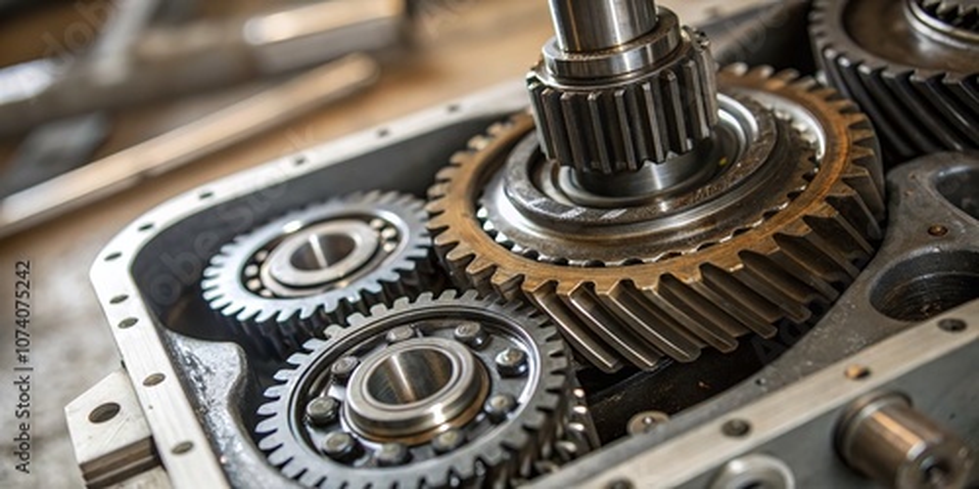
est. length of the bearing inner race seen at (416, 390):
5.3 cm
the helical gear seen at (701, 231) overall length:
17.2 cm
